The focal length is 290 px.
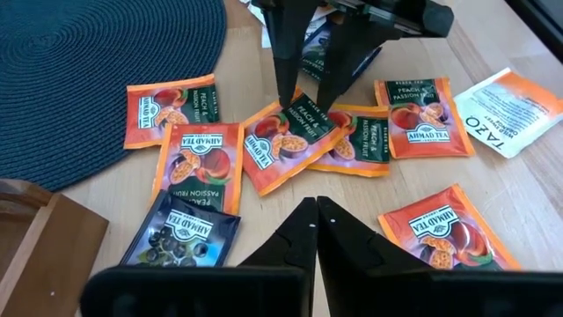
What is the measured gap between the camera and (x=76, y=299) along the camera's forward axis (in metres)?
0.172

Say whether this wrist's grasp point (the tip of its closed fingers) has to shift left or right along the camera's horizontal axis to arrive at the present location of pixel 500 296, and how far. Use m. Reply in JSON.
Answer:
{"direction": "right", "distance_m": 0.017}

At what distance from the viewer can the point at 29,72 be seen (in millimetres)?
272

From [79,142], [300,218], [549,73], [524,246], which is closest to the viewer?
[300,218]

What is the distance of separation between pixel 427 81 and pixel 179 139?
0.216m

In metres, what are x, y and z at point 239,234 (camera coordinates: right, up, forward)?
(-0.030, -0.049, 0.191)

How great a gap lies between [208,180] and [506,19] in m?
0.342

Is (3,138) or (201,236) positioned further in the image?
(3,138)

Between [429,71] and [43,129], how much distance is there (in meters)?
0.343

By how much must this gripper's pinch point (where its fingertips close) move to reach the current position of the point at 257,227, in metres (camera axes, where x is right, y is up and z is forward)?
(-0.028, -0.026, 0.084)

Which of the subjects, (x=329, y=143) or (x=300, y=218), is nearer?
(x=300, y=218)

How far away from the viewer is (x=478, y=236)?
0.595 feet

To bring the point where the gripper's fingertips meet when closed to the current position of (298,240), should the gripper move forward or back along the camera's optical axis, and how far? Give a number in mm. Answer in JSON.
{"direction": "back", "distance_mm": 40}

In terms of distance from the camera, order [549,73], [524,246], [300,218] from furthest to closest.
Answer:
[549,73] → [524,246] → [300,218]

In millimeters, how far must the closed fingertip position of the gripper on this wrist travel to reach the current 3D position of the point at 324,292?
88

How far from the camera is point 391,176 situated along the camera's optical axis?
210 millimetres

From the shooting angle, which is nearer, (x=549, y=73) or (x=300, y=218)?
(x=300, y=218)

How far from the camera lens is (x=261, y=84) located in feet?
0.849

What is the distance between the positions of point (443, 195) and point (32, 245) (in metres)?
0.245

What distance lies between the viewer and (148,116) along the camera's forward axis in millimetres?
236

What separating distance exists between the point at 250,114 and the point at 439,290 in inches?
8.65

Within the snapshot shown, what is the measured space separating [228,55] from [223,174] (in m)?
0.135

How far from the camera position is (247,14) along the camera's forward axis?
31.3cm

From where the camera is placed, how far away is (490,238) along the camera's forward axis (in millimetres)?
181

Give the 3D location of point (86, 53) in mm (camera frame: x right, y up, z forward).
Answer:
(-198, 109, 283)

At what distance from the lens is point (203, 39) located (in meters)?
0.291

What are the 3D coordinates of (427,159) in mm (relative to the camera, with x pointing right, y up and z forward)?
(109, 1, 216)
